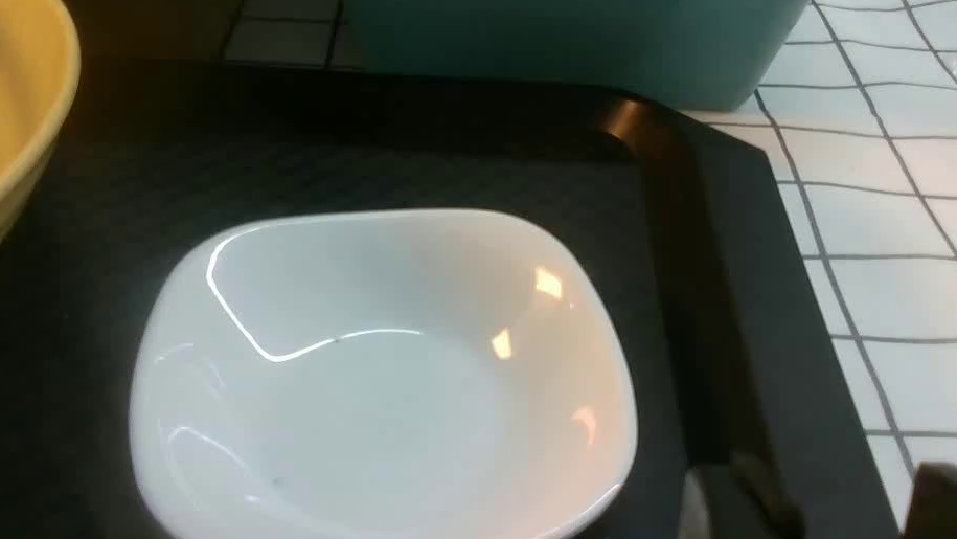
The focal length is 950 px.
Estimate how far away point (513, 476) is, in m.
0.23
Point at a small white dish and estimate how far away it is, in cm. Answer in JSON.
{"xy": [384, 421], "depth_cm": 24.8}
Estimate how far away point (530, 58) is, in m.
0.36
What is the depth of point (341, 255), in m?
0.28
